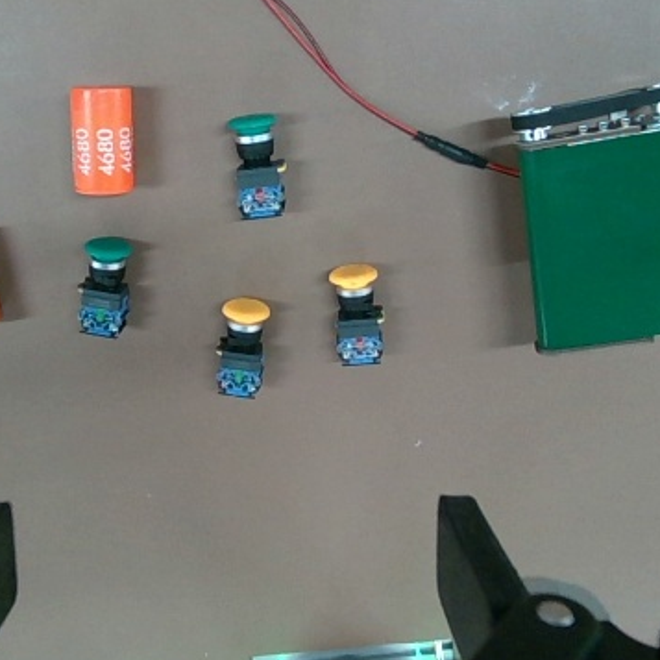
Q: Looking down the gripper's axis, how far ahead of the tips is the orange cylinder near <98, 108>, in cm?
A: Approx. 38.4 cm
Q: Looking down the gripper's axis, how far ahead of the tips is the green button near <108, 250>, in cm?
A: Approx. 41.6 cm
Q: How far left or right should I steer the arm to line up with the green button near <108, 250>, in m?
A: 0.126 m to the left
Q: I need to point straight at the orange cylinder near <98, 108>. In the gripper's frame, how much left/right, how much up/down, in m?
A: 0.123 m to the left; 0.131 m up
